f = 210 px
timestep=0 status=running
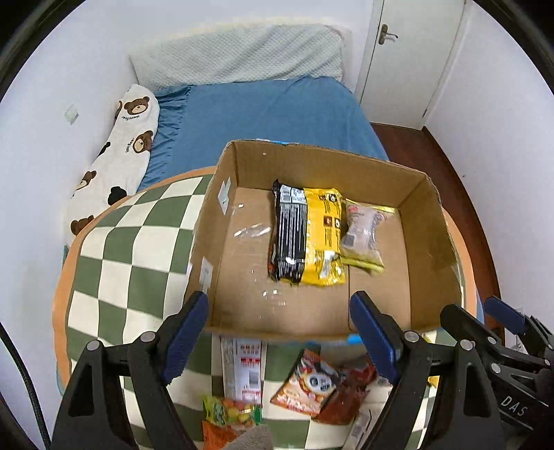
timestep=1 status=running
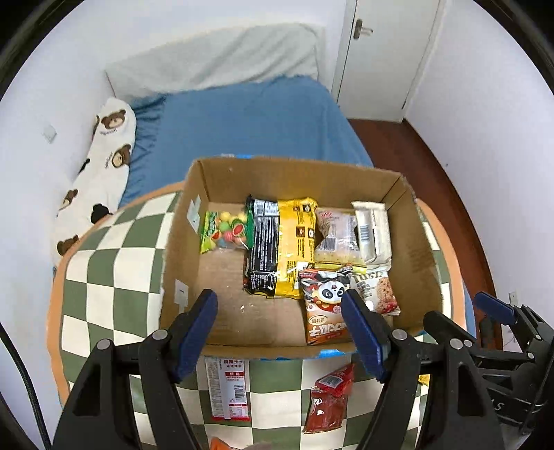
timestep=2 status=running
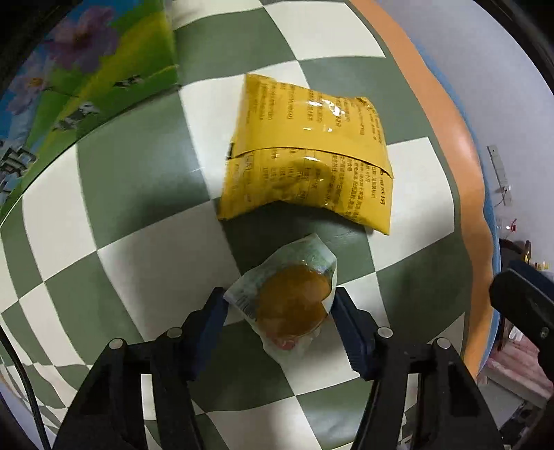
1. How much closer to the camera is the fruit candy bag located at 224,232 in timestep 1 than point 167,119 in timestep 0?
71.5 centimetres.
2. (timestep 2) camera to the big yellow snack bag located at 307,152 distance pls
9.5 centimetres.
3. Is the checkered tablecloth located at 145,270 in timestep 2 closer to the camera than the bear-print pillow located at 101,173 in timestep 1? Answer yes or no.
Yes.
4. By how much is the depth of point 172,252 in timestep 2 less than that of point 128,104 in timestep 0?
76.5 centimetres.
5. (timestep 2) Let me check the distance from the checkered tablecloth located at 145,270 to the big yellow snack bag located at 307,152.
10.5 centimetres.
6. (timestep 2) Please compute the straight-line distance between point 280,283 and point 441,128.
17.0 centimetres.
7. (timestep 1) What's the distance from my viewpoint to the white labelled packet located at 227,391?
24.3 centimetres.
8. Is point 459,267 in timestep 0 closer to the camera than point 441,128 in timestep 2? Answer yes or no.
No.
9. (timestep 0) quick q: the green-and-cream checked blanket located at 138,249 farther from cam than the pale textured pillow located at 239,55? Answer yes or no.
No.
